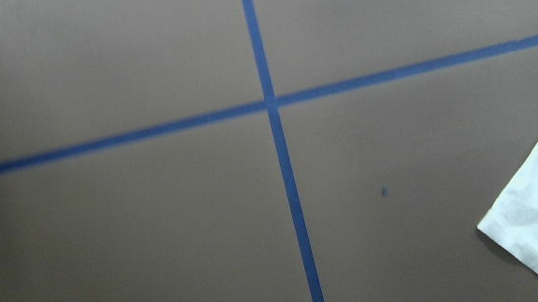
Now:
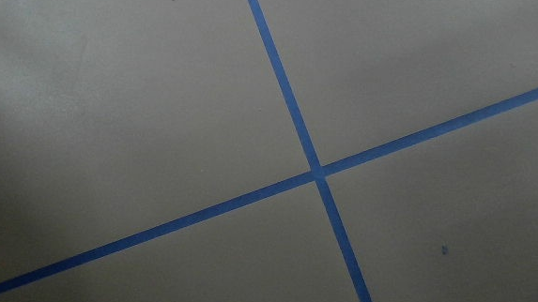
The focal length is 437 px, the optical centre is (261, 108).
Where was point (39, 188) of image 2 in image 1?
out of view
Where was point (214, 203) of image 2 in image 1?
[159, 121]
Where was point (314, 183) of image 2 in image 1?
[265, 113]
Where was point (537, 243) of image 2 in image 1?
[471, 193]
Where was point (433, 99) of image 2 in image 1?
[397, 42]
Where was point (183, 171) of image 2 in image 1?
[128, 84]
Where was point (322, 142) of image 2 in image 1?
[280, 71]
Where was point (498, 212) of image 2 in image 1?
[440, 160]
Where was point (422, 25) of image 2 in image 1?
out of view
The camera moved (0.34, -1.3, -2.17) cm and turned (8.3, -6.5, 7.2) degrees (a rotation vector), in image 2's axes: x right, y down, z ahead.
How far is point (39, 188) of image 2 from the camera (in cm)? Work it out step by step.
Match in image 1: out of view, so can't triangulate
Depth by eye ≈ 45.5 cm
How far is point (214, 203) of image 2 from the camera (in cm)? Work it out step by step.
Match in image 1: (159, 121)
Lens distortion: small
With the camera's turn undone = (159, 121) rotated by (-8.3, 6.5, -7.2) degrees = (215, 194)
Shift in y = 194 - 203 = -9 px, too small to triangulate
Depth by eye ≈ 42.3 cm
